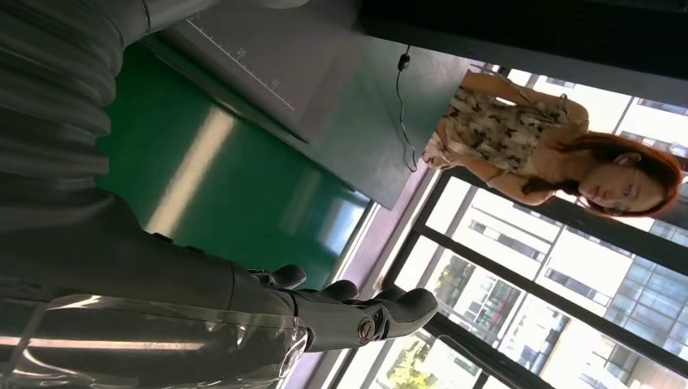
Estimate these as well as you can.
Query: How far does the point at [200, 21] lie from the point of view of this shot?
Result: About 9.4 in
